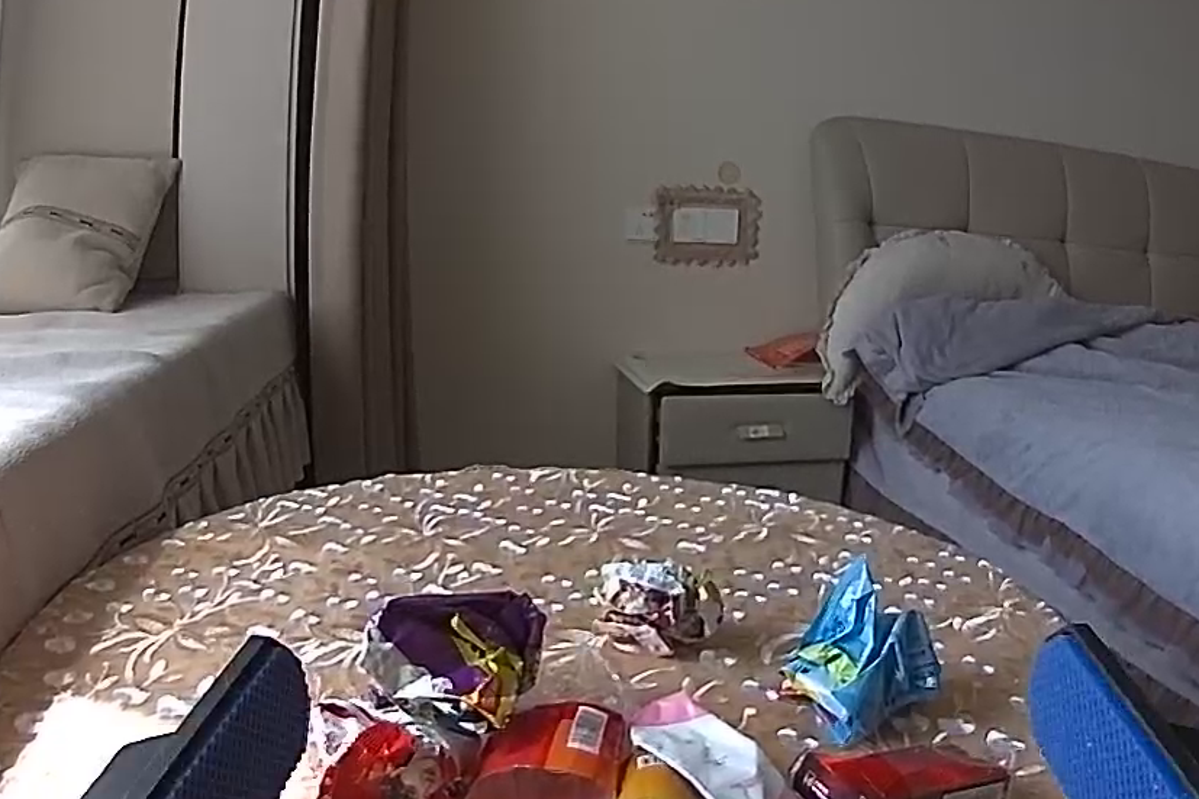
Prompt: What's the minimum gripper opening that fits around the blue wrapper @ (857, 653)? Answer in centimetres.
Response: About 8 centimetres, judging by the image.

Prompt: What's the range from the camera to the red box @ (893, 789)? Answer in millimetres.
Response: It's 355 millimetres away.

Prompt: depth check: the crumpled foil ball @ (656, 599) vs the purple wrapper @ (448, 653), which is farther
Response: The crumpled foil ball sits farther back.

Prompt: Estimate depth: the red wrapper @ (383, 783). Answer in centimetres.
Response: Approximately 35 centimetres.

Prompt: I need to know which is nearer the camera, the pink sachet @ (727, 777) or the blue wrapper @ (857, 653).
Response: The pink sachet is closest.

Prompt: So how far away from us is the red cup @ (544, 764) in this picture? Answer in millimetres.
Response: It's roughly 369 millimetres from the lens.

